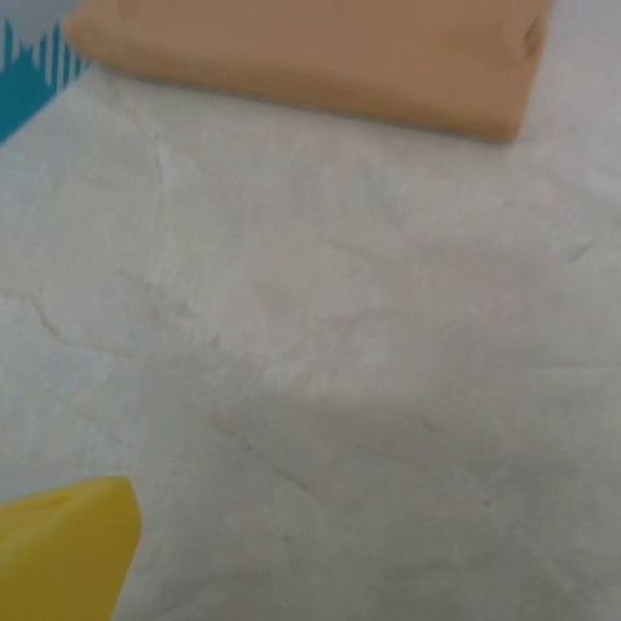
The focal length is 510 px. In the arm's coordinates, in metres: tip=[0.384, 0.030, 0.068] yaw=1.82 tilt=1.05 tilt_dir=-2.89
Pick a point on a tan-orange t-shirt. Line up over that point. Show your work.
Tan-orange t-shirt: pixel (317, 60)
Spot straight below the gripper: (389, 551)
Gap right in the picture: about -0.032 m
Gap up in the picture: about 0.200 m
Picture right, in the arm's axes = (cos(yaw), sin(yaw)) = (cos(1.82), sin(1.82)) = (-0.247, 0.969)
Picture up, in the arm's axes = (-sin(yaw), cos(yaw)) = (-0.969, -0.247)
Move = gap right * picture right + gap up * picture up = -0.032 * (-0.247, 0.969) + 0.200 * (-0.969, -0.247) = (-0.186, -0.080) m
New position = tip + move = (0.384, 0.030) + (-0.186, -0.080) = (0.198, -0.050) m
Length of the move = sqrt((-0.186)^2 + (-0.080)^2) = 0.202 m
Lined up already (within 0.02 m)? 0.202 >= 0.02, so no
